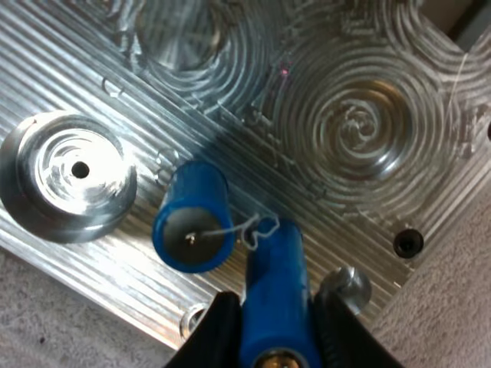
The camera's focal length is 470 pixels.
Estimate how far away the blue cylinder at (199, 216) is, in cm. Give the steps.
Actual size: about 1.6 cm
Edges: (156, 216), (230, 216)
Size in the image = 230 - 156 = 74 px
Depth = focal length * actual size / size in the image = 470 * 1.6 / 74 = 10.2 cm
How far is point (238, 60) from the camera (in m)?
0.142
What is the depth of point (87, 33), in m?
0.138
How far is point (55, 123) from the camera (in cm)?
14.5
